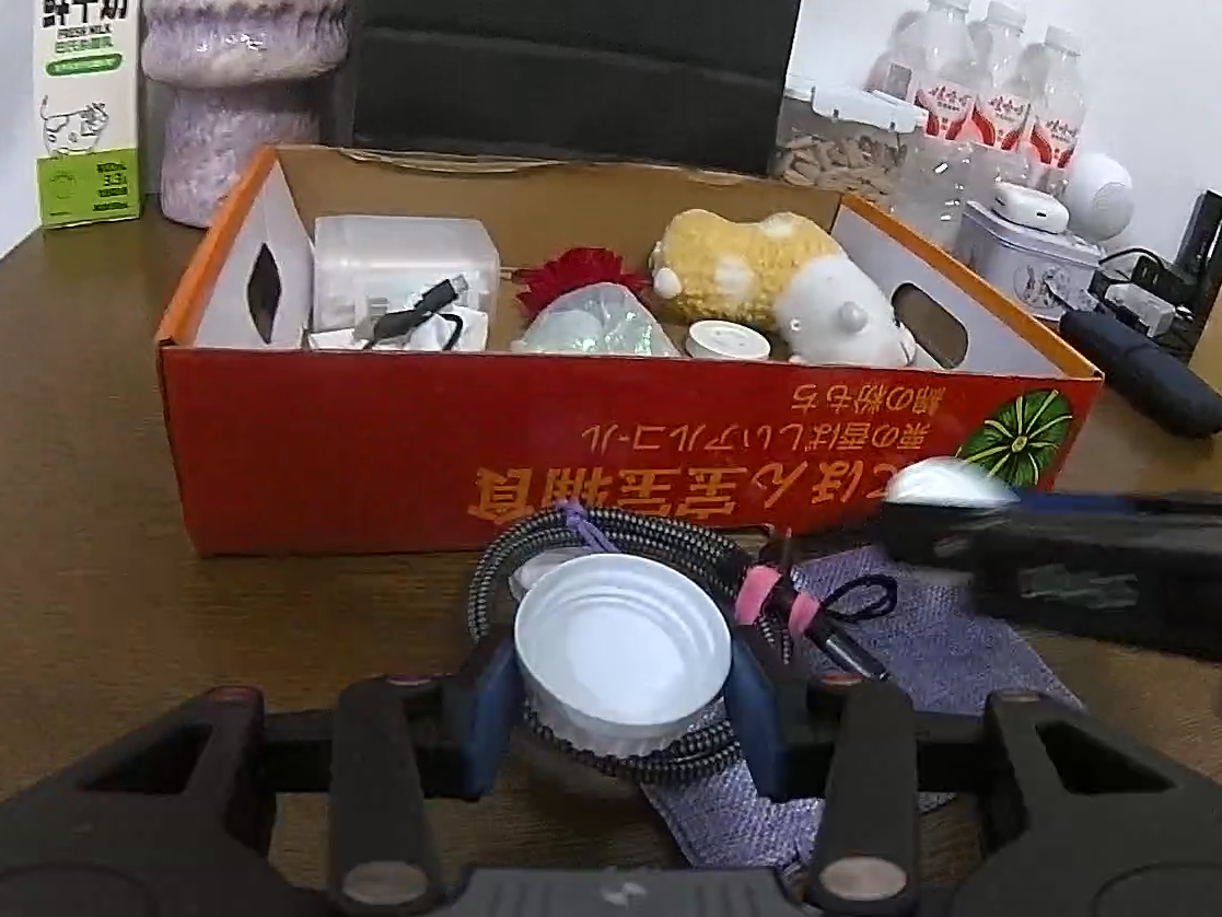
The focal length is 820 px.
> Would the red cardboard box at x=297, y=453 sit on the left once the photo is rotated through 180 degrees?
no
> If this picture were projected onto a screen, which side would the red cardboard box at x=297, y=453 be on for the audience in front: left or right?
left
